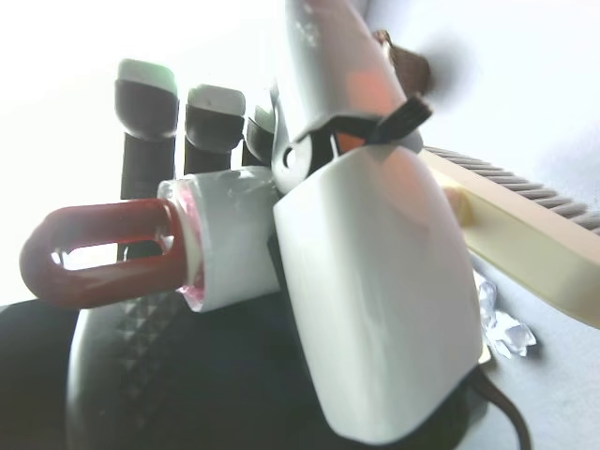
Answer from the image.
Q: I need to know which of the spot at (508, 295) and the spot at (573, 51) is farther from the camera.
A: The spot at (508, 295)
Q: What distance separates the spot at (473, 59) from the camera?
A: 256 millimetres
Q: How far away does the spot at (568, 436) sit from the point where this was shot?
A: 223 millimetres
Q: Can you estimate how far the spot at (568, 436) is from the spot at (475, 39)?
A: 342 millimetres
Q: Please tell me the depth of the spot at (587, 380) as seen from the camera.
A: 206 millimetres
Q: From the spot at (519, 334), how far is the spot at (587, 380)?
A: 53 millimetres
